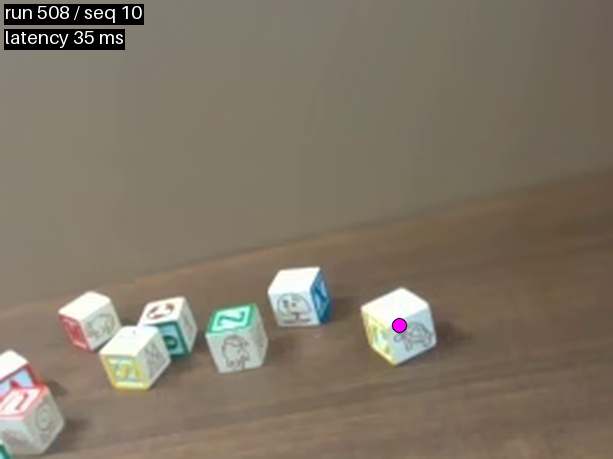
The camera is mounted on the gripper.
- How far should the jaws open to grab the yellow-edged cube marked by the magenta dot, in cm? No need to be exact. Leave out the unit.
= 4
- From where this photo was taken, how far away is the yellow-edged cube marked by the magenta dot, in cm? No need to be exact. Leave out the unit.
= 44
